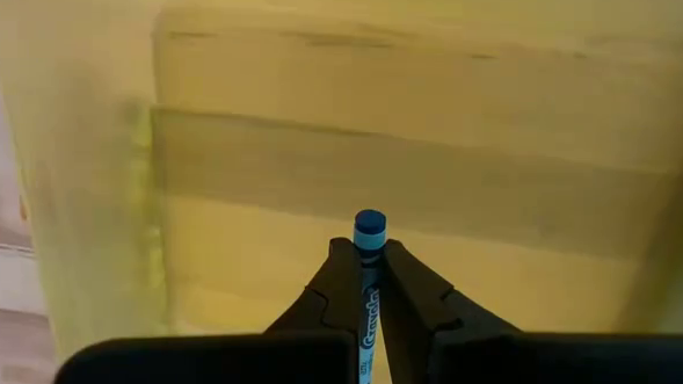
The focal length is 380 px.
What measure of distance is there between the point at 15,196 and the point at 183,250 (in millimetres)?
92

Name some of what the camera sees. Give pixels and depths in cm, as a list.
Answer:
- blue crayon (367, 248): 9.6 cm

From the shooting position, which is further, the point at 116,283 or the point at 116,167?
the point at 116,283

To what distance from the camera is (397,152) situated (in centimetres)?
17.1

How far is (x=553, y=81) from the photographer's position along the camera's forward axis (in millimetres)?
156

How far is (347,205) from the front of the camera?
182 millimetres

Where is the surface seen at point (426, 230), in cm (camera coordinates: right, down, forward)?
(4.1, 1.9, 18.3)

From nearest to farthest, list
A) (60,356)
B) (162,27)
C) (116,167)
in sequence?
(162,27) < (116,167) < (60,356)

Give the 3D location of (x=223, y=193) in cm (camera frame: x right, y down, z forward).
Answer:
(-5.8, 0.1, 18.3)

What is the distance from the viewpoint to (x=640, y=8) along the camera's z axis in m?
0.146

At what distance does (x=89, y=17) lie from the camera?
0.160m

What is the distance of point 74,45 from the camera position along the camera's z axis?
0.165 m

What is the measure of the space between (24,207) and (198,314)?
0.107 m

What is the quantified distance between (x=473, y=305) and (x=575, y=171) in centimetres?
13.3

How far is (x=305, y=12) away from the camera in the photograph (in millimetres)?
154

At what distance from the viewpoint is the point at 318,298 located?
2.74 inches

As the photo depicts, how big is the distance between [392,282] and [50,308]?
0.757 ft

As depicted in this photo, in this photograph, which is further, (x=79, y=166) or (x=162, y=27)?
(x=79, y=166)
